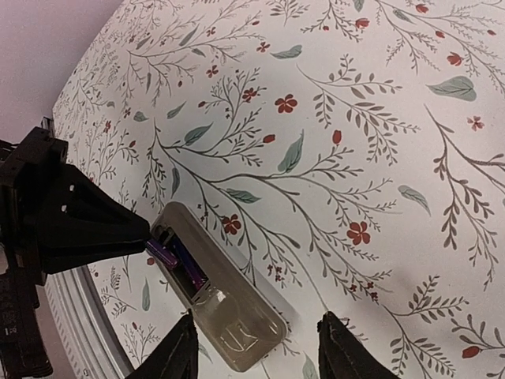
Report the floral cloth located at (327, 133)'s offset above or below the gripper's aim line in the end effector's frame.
47 mm up
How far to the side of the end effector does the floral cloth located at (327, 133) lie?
47 mm to the right
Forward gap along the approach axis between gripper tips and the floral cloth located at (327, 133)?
approximately 106 mm
